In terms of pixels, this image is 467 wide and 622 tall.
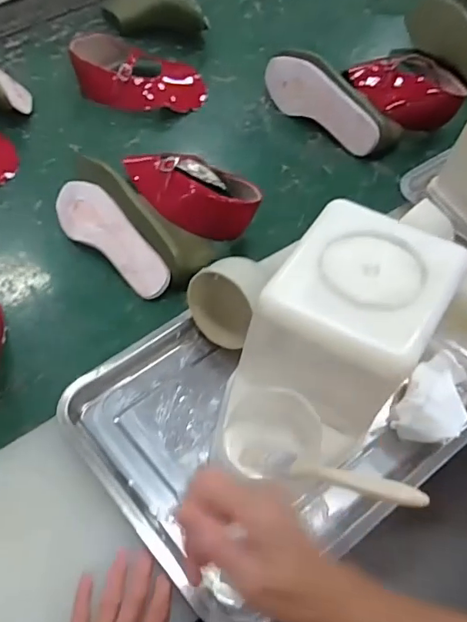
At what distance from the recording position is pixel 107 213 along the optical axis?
0.691 m

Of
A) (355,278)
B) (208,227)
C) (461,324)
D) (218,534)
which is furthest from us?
(208,227)

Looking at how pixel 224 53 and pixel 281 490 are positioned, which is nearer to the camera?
pixel 281 490

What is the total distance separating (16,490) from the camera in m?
0.453

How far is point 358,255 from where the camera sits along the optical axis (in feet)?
1.450

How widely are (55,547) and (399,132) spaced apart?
0.793 metres

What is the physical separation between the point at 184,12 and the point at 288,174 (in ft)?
1.375

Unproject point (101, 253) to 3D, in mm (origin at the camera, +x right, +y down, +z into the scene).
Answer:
(-190, -78, 687)

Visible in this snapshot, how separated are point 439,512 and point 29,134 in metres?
1.375

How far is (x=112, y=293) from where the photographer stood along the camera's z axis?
662 mm

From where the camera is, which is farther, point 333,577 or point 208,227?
point 208,227

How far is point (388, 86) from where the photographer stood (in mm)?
898

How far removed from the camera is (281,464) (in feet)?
1.419

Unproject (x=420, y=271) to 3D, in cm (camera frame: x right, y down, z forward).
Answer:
(14.4, -2.6, 43.9)

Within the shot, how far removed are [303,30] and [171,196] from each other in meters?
0.648

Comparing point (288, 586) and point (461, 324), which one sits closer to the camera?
point (288, 586)

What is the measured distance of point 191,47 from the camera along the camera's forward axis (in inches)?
42.39

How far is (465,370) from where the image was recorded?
1.764ft

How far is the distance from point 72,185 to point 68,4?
2.089ft

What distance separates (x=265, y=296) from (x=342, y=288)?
2.37 inches

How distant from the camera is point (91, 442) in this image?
46.8 cm

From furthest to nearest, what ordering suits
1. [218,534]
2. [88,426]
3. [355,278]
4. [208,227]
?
1. [208,227]
2. [88,426]
3. [355,278]
4. [218,534]

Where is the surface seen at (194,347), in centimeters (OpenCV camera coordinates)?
(-4.9, 4.6, 56.4)
